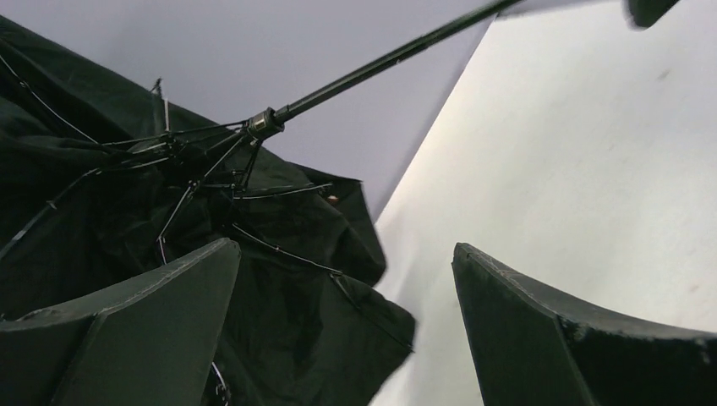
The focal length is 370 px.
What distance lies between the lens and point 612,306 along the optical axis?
44.2 centimetres

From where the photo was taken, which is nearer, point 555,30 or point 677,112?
point 677,112

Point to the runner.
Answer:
[264,123]

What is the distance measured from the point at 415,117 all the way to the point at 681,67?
0.44m

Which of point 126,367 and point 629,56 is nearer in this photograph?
point 126,367

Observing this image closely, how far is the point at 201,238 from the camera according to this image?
1.215 ft

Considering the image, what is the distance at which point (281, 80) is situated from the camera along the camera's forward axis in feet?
1.97

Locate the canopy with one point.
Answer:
(287, 339)

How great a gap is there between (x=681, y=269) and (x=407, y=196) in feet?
1.48

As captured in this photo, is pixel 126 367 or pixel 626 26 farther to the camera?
pixel 626 26

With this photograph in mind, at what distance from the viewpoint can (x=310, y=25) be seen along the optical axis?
60.5cm

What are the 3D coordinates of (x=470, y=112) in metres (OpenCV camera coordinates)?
(0.239, -0.200, 0.763)

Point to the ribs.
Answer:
(194, 182)

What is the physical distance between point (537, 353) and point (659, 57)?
683 millimetres

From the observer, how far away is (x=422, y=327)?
1.963 ft

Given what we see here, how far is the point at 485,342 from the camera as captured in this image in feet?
0.37

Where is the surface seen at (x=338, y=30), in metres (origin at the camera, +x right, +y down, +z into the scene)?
(-0.031, -0.311, 0.638)

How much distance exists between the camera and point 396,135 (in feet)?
2.55

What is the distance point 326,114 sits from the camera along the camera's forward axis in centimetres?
66.6
